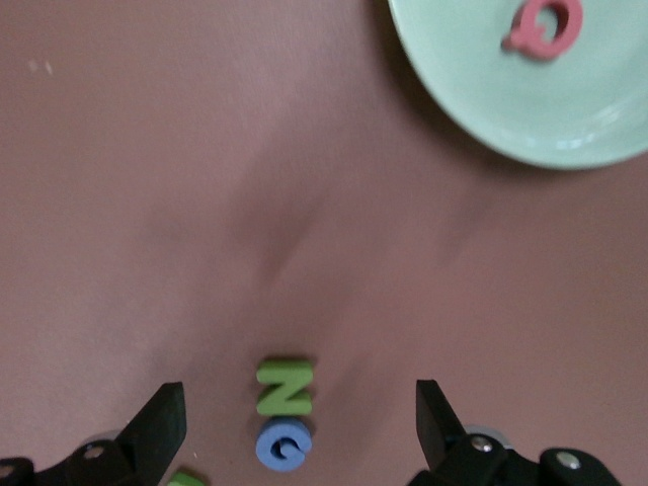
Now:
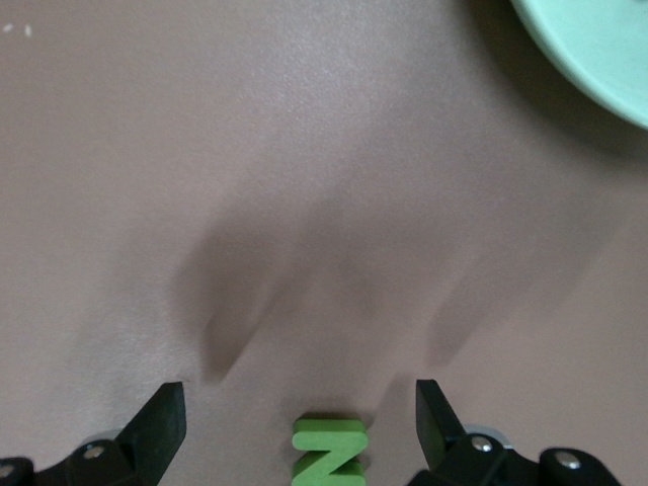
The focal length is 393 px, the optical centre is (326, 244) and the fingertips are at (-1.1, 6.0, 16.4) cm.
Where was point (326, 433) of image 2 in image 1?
[282, 370]
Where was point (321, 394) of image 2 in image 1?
[278, 342]
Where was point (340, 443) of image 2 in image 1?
[292, 378]
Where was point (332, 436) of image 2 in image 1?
[286, 373]
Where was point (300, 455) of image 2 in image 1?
[262, 387]
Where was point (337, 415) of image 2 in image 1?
[290, 356]
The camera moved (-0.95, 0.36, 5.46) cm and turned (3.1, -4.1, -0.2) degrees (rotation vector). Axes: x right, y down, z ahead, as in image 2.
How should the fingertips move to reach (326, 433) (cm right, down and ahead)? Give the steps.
Same point in image 1: (282, 370)
Lens distortion: small
Corrected for the turn = (282, 370) rotated by (-3.1, 4.1, 0.2) degrees = (309, 393)
Shift in y = 393 - 433 = -40 px
Pixels from centre = 393 - 244 = 149 px
Depth = (focal length × move down - pixels from centre × move ahead) / shift = (393 × 0.36 - 149 × 5.46) / (-40) = (141.48 - 813.54) / (-40) = -672.06 / (-40) = 16.8 cm
Right of the camera = (x - centre x) × depth / focal length = (326 - 326) × 16.8 / 393 = 0.0 cm
Down from the camera = (y - centre y) × depth / focal length = (433 - 244) × 16.8 / 393 = 8.1 cm
From the fingertips = (right, down, depth) - fingertips = (0.0, 8.1, 16.8) - (-1.1, 6.0, 16.4) = (1.1, 2.1, 0.4) cm
Would closing now pinch that exact spot? no
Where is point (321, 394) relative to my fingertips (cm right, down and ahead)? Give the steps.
Same point in image 1: (278, 342)
Lens distortion: small
Corrected for the turn = (278, 342) rotated by (-3.1, 4.1, 0.2) degrees = (305, 364)
Shift in y = 364 - 394 = -30 px
Pixels from centre = 364 - 244 = 120 px
Depth = (focal length × move down - pixels from centre × move ahead) / shift = (393 × 0.36 - 120 × 5.46) / (-30) = (141.48 - 655.2) / (-30) = -513.72 / (-30) = 17.1 cm
Right of the camera = (x - centre x) × depth / focal length = (321 - 326) × 17.1 / 393 = -0.2 cm
Down from the camera = (y - centre y) × depth / focal length = (394 - 244) × 17.1 / 393 = 6.5 cm
From the fingertips = (right, down, depth) - fingertips = (-0.2, 6.5, 17.1) - (-1.1, 6.0, 16.4) = (0.9, 0.5, 0.7) cm
Would closing now pinch that exact spot? maybe
